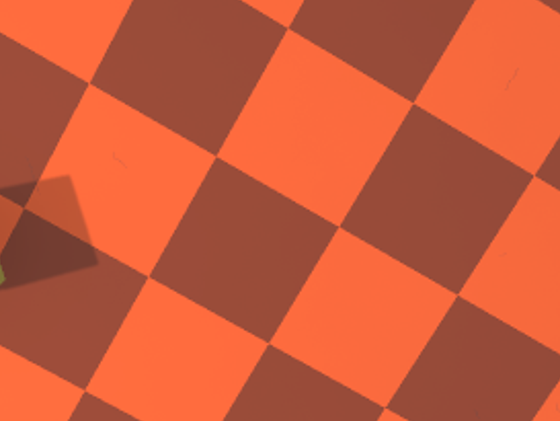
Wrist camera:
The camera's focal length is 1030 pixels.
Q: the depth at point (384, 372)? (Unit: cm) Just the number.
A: 31.8
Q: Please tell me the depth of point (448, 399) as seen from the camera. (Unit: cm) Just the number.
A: 32.0
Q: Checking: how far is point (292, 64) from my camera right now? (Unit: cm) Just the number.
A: 30.2
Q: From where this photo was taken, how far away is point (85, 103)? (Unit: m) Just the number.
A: 0.304
